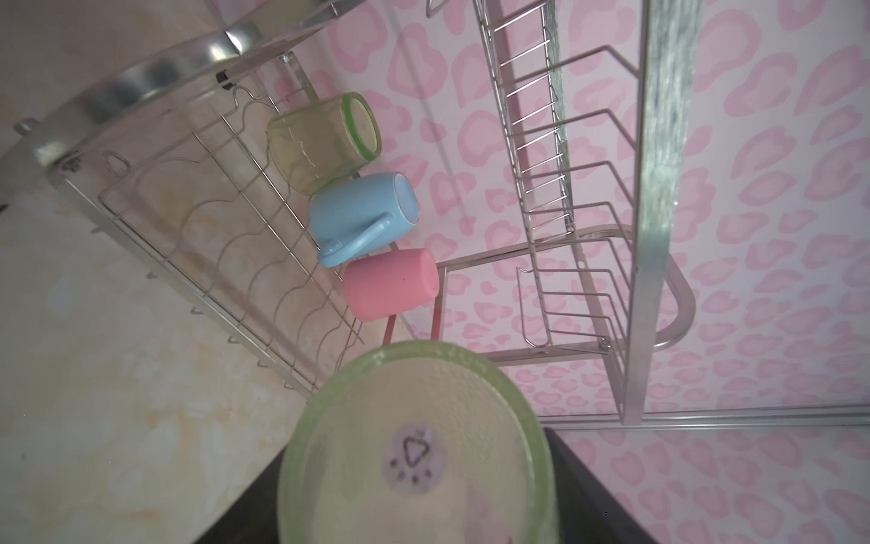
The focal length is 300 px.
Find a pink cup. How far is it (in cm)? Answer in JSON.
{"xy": [391, 282], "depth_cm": 35.9}
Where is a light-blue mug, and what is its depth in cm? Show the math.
Pixel: (364, 212)
Opposite edges: (312, 235), (413, 193)
Apparent size = √((413 − 312)² + (235 − 193)²) = 109 px
Physical size ≈ 12.0 cm
Distance = focal length × physical size / apparent size = 300 × 12.0 / 109 = 33.0 cm
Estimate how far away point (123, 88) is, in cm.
12.6
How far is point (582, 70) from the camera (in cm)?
35.9
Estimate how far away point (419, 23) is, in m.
0.347
